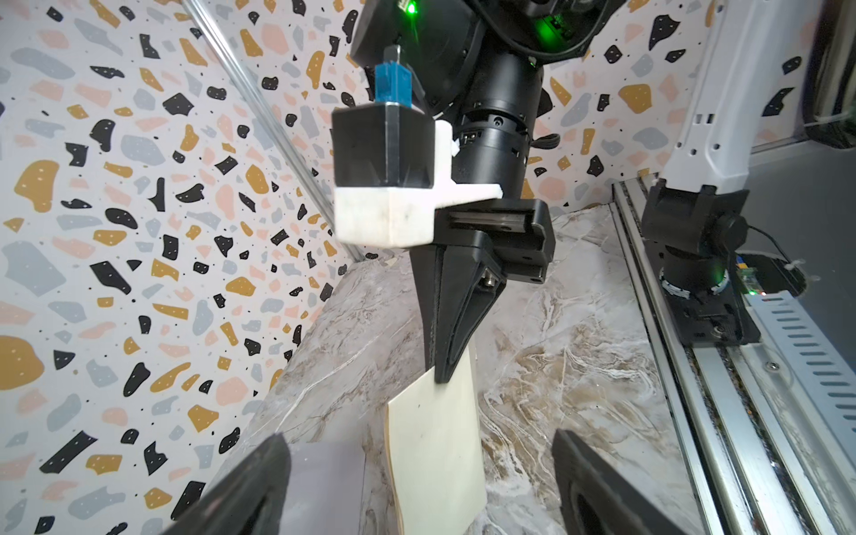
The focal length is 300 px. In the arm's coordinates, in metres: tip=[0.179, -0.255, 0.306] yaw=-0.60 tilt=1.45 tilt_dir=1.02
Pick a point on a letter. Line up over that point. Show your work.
Letter: pixel (435, 456)
Where the gripper would land: below the picture
Offset right in the picture ≈ -0.029 m
Offset up in the picture ≈ 0.047 m
Picture right, in the arm's axes = (cos(yaw), sin(yaw)) = (cos(-0.60), sin(-0.60)) = (0.825, -0.565)
Picture up, in the arm's axes = (-sin(yaw), cos(yaw)) = (0.565, 0.825)
Move = offset right × picture right + offset up × picture up = -0.029 × (0.825, -0.565) + 0.047 × (0.565, 0.825) = (0.003, 0.055) m
Target = tip + move = (0.179, -0.255) + (0.003, 0.055) = (0.182, -0.200) m
Distance to move = √(0.003² + 0.055²) = 0.055 m
Lined up already (within 0.02 m)? 0.055 ≥ 0.02, so no
